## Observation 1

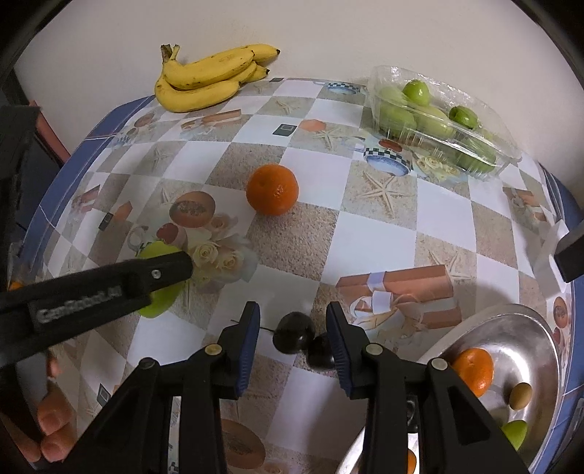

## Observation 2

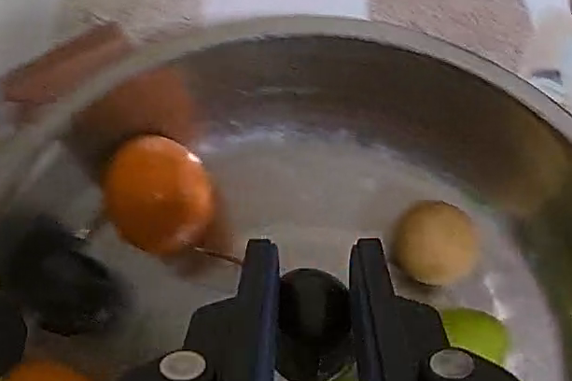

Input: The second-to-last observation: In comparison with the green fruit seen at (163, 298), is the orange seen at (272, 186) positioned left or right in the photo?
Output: right
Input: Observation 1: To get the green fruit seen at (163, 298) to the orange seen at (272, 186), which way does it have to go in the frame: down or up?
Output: up
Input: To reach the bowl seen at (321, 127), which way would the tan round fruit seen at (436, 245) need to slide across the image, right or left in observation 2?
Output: left
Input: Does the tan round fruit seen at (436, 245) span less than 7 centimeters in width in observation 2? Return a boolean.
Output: true
